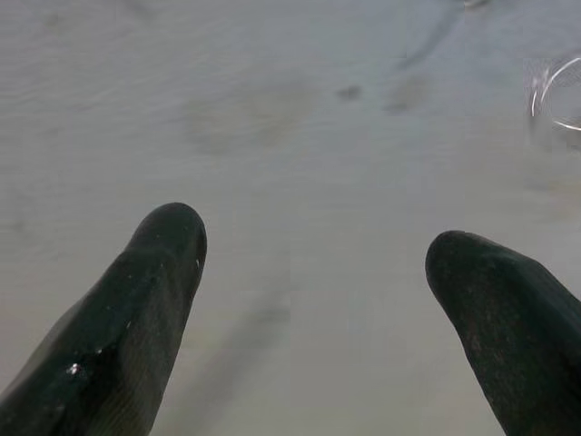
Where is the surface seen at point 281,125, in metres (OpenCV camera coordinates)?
(-0.007, -0.053, 0.217)

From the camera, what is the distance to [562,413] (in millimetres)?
60

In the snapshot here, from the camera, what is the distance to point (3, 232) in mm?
211

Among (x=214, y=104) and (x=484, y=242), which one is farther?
(x=214, y=104)

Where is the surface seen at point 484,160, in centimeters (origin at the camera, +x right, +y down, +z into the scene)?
(13.4, -4.0, 26.1)

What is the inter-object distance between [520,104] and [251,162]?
0.593 feet

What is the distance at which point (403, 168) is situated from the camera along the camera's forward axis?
0.821 ft

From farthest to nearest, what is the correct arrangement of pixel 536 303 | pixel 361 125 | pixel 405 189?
1. pixel 405 189
2. pixel 361 125
3. pixel 536 303

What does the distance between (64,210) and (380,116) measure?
0.20 m

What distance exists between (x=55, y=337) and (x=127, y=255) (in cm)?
1.9

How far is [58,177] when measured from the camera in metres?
0.20

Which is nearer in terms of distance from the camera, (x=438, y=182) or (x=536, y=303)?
(x=536, y=303)

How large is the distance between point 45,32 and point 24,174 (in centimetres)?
7.5

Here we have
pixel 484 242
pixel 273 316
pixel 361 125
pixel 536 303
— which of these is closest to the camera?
pixel 536 303

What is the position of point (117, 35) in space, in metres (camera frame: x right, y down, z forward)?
(-0.084, -0.086, 0.175)

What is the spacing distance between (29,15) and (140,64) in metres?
0.05

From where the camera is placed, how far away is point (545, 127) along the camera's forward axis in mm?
259

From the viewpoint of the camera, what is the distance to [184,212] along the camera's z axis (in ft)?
0.31

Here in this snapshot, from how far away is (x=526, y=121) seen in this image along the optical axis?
0.25 meters

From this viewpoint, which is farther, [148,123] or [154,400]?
[148,123]

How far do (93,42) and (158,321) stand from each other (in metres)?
0.16

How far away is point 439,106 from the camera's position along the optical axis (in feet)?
0.76

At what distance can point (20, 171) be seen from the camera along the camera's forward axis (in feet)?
0.65
